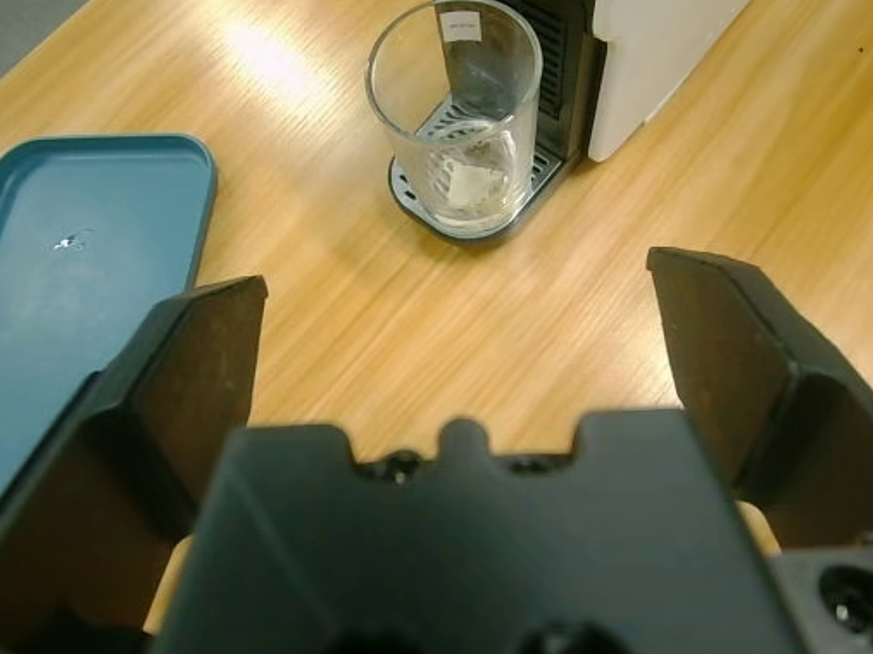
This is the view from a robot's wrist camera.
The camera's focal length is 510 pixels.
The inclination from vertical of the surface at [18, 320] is 90 deg.
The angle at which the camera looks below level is 71 deg.
